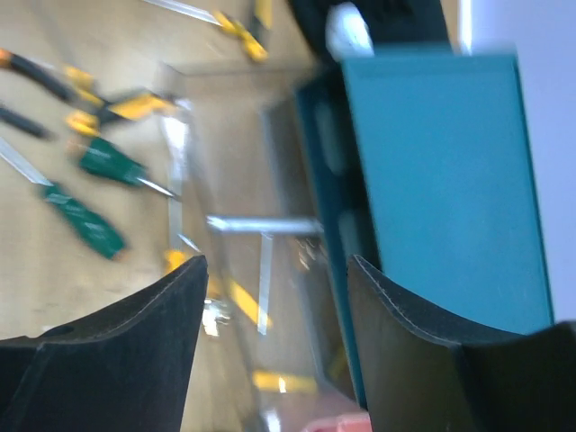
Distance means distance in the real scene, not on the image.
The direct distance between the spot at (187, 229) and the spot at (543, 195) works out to 46.8 centimeters.
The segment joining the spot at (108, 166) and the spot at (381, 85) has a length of 23.9 centimeters.
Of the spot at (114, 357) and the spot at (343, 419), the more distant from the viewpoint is the spot at (343, 419).
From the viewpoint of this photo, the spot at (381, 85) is 27.5 centimeters away.
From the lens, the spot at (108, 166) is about 30.7 centimeters away.
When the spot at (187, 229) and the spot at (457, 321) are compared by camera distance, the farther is the spot at (187, 229).
